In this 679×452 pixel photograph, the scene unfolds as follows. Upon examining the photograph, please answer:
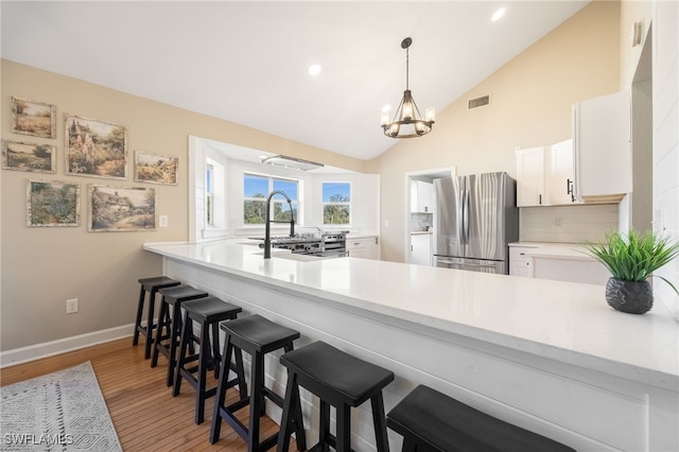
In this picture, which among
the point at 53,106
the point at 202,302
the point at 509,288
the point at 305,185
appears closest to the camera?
the point at 509,288

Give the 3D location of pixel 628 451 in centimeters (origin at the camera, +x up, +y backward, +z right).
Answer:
(-55, -69, 70)

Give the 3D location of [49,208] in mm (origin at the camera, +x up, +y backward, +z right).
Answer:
(153, -2488, -2542)

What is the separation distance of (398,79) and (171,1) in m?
2.75

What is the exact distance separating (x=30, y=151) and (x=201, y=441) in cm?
273

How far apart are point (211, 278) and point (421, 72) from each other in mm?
3721

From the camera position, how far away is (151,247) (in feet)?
9.68

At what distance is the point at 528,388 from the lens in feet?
2.71

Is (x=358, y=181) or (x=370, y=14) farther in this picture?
(x=358, y=181)

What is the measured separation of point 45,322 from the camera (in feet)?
8.23

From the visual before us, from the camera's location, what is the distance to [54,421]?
168cm

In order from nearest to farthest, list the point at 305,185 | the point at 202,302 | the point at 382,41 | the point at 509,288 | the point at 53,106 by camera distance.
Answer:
the point at 509,288 → the point at 202,302 → the point at 53,106 → the point at 382,41 → the point at 305,185

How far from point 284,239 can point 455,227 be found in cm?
241

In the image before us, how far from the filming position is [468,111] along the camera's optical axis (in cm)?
453

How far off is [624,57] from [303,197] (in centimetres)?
468

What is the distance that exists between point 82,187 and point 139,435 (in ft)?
7.38

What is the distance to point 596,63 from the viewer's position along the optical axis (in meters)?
3.46

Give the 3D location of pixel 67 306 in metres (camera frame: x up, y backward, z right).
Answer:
(-0.74, -2.61, -2.50)

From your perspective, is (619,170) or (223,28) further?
(223,28)

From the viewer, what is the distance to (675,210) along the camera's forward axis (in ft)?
3.14

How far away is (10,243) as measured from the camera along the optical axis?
2338 millimetres

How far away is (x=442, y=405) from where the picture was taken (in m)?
0.86

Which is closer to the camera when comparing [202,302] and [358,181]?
[202,302]
